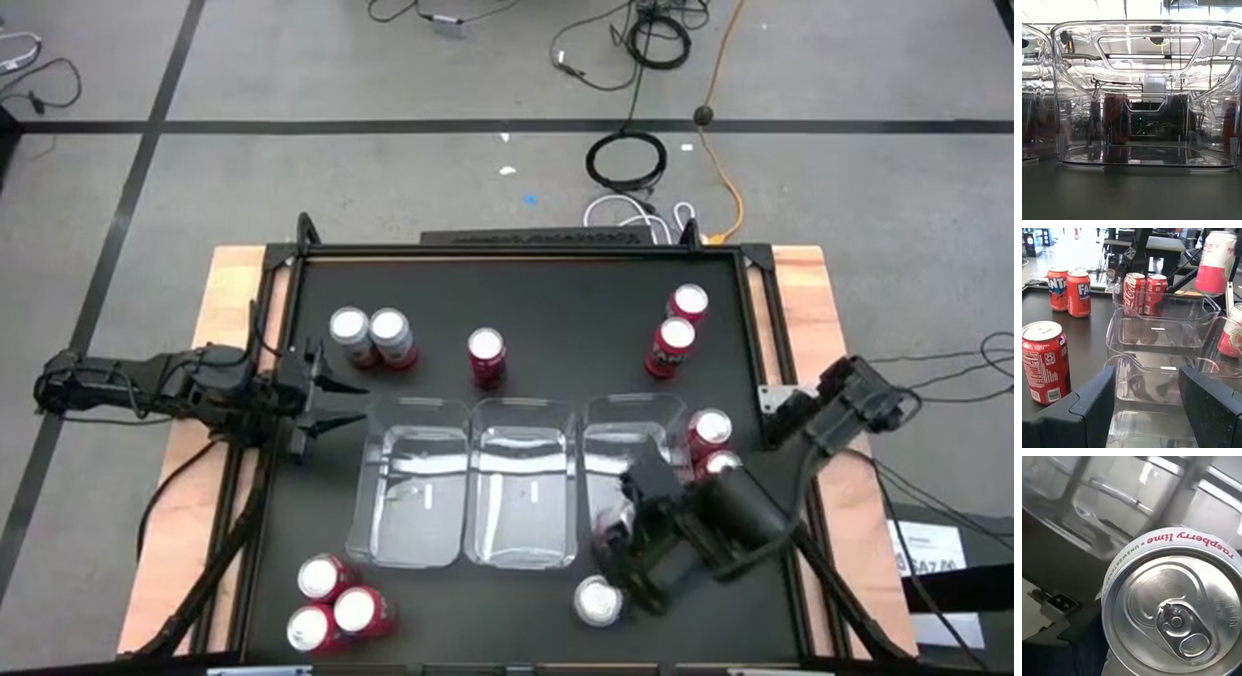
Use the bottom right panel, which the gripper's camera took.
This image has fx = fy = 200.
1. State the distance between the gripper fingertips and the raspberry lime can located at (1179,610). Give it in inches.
1.4 inches
